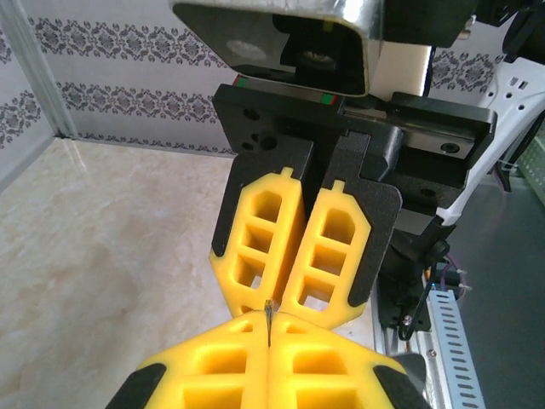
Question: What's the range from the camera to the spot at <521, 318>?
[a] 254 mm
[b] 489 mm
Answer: b

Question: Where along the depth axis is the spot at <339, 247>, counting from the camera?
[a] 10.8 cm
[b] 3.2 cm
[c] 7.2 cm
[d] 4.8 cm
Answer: a

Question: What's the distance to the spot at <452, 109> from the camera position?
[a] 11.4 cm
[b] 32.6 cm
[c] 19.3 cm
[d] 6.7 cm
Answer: a

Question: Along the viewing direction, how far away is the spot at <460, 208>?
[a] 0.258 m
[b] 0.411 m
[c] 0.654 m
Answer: b

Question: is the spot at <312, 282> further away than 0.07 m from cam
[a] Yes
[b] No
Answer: a

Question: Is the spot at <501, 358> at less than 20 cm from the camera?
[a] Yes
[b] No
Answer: b

